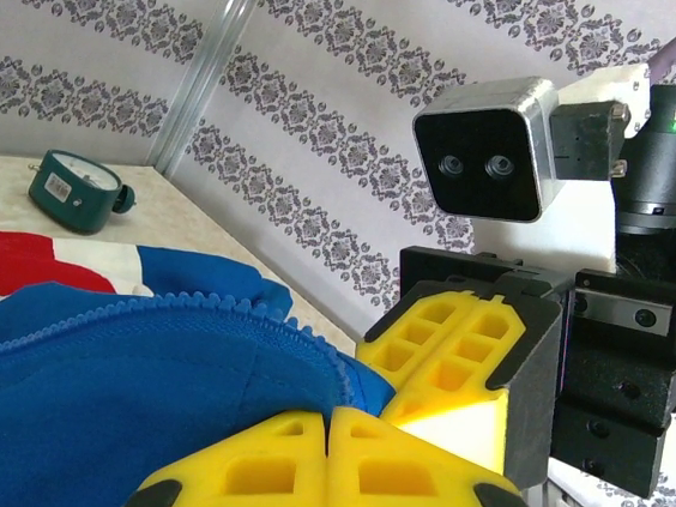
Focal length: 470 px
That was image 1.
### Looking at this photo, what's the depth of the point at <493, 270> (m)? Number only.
0.175

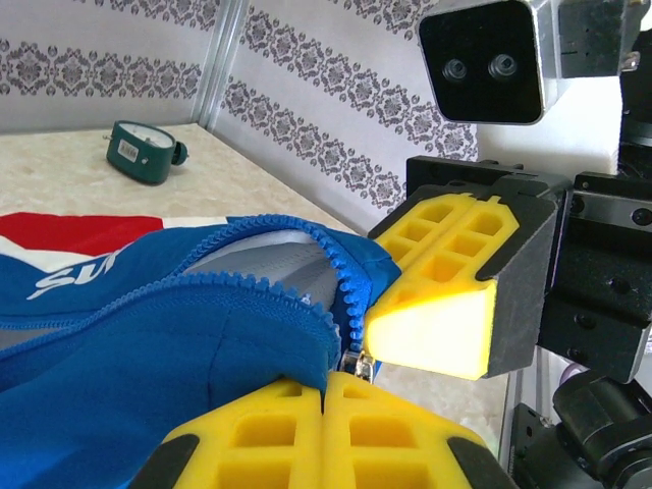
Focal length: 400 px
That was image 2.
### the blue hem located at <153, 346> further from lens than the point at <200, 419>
yes

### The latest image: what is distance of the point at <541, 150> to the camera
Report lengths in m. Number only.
0.151

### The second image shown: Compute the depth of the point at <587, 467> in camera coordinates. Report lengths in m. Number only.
0.347

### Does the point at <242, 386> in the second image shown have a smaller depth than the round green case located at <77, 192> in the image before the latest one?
yes

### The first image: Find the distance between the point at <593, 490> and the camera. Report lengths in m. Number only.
0.619

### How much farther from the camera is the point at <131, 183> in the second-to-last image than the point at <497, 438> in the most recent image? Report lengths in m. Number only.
0.236

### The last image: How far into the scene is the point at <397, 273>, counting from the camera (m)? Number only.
0.124

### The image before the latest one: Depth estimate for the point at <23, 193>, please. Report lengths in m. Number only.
0.508

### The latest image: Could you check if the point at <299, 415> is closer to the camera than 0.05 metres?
no

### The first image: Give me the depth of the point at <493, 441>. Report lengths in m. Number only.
0.122

